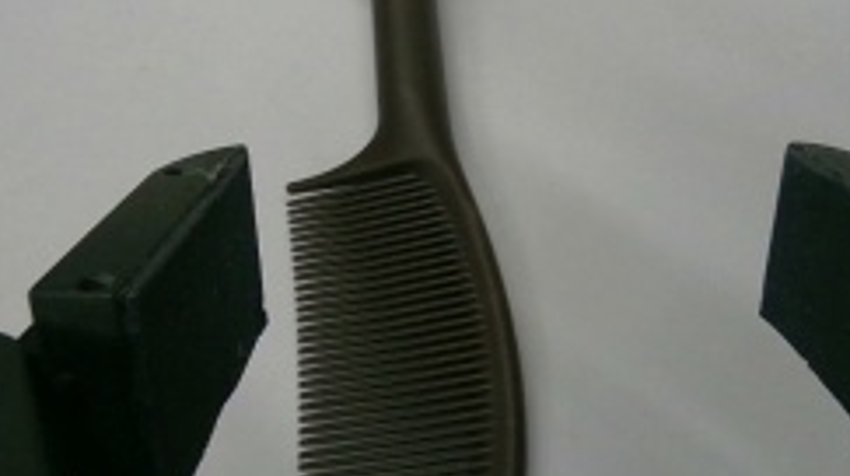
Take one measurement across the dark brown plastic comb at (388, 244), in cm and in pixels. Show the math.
Real size ≈ 5.0 cm
Endpoints: (295, 245), (488, 244)
Size in pixels = √((488 − 295)² + (245 − 244)²) = 193 px
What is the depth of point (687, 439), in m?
0.16
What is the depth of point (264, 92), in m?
0.22
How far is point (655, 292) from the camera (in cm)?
17.4
